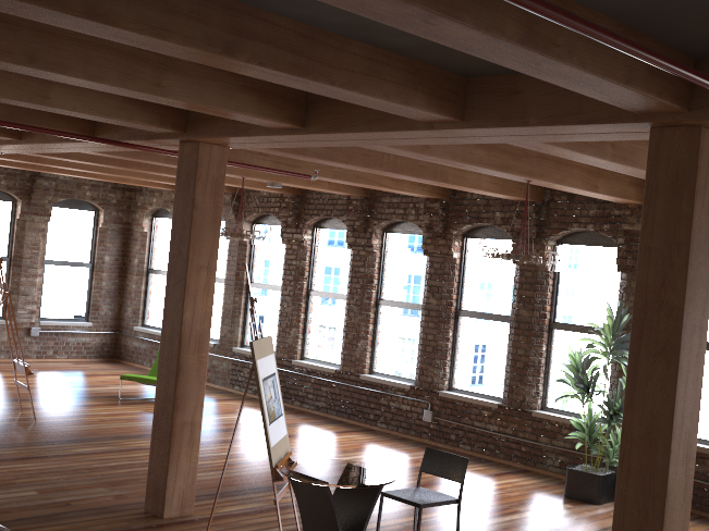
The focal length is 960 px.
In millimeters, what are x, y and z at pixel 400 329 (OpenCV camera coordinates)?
(622, 861, 13027)

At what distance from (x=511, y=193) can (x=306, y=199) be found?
431cm

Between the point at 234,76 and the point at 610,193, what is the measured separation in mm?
4612

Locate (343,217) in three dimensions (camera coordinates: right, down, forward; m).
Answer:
(-0.15, -0.68, 13.69)

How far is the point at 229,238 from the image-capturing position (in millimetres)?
11582

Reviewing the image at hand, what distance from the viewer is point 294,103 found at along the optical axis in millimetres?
6705

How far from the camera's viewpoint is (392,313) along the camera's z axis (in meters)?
13.2

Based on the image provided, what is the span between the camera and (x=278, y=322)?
1473 cm

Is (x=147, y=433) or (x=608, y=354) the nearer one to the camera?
(x=608, y=354)

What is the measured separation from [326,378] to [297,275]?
1.64 meters

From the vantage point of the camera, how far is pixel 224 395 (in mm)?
14905

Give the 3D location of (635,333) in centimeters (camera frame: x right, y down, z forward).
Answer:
(146, 35, 492)

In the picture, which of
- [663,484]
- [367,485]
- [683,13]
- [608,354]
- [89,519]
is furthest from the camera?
[608,354]

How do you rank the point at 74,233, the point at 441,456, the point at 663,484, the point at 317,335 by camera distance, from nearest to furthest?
the point at 663,484 → the point at 441,456 → the point at 317,335 → the point at 74,233

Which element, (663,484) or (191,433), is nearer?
(663,484)

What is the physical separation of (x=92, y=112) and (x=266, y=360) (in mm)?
2268

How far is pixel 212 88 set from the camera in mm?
6250

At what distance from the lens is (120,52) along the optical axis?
19.0ft

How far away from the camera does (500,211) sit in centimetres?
1164

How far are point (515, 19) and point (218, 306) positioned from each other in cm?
1283

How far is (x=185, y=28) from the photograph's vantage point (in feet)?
14.4

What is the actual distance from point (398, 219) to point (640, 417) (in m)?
8.20

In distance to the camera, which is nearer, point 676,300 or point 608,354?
point 676,300
